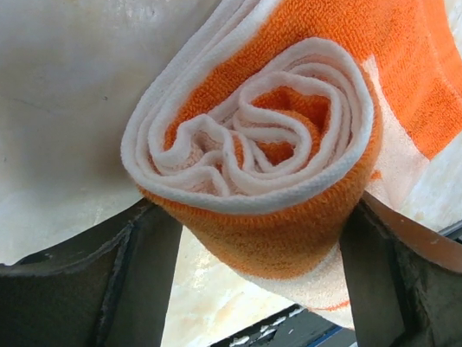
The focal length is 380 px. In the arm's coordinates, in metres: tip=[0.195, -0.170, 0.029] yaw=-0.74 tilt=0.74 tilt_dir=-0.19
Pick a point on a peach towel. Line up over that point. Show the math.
Peach towel: at (301, 111)
Where the gripper would land: (257, 187)
Error right in the image ~ 0.004 m
Error up in the image ~ 0.039 m
Image right, in the arm's axes = (cos(yaw), sin(yaw)) = (cos(-0.74), sin(-0.74)) = (0.738, -0.674)
Image up, in the arm's axes = (-sin(yaw), cos(yaw)) = (0.674, 0.738)
Move = error right * image right + error up * image up = 0.004 * (0.738, -0.674) + 0.039 * (0.674, 0.738) = (0.029, 0.026) m
New position = tip + move = (0.195, -0.170) + (0.029, 0.026) = (0.224, -0.144) m
Distance to move = sqrt(0.029**2 + 0.026**2) = 0.039 m
Lined up already (within 0.02 m)? 0.039 >= 0.02, so no
